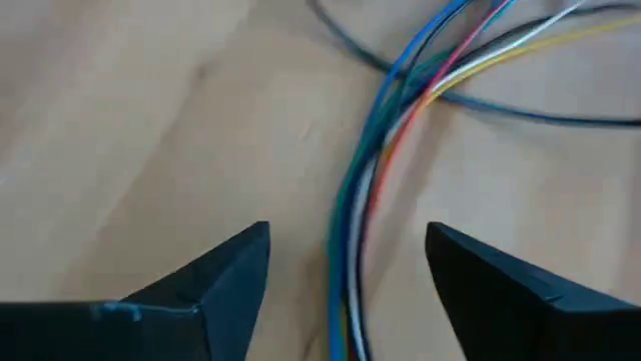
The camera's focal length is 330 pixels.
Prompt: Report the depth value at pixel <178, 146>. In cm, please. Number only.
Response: 11.8

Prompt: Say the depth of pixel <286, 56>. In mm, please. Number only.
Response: 132

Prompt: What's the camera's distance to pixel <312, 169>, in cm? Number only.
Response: 12.0

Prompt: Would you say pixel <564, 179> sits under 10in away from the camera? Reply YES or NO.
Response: YES.

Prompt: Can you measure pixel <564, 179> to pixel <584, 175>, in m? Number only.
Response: 0.009

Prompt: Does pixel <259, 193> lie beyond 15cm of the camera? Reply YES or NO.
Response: NO.

